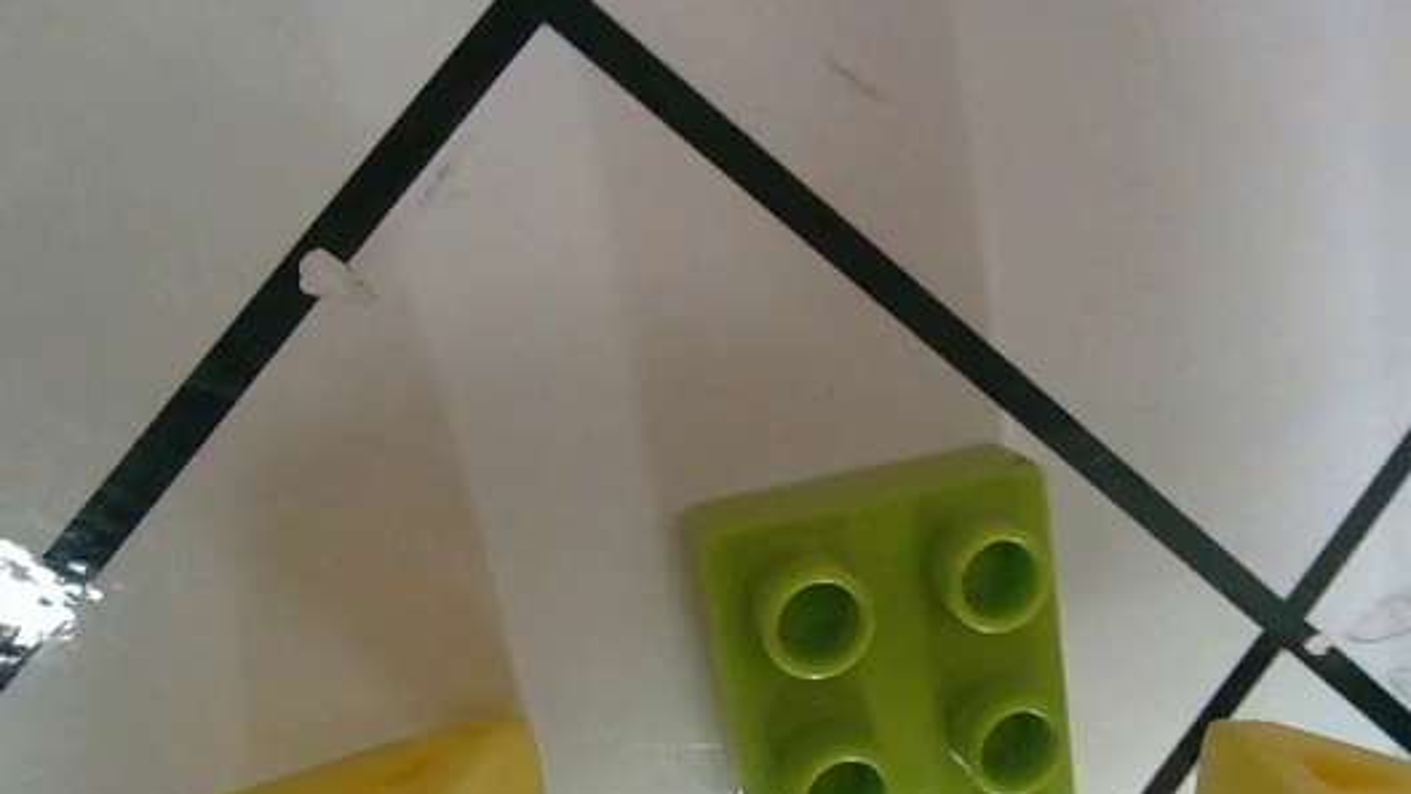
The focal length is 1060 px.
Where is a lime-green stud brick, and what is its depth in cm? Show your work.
Position in the image: (883, 600)
Edges: (738, 763), (1068, 730)
Apparent size = √((1068 - 738)² + (763 - 730)²) = 332 px
True size ≈ 3.1 cm
Distance = focal length · true size / apparent size = 1060 · 3.1 / 332 = 9.9 cm
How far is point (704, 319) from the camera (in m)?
0.09
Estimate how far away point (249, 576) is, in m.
0.09
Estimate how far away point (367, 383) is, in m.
0.09
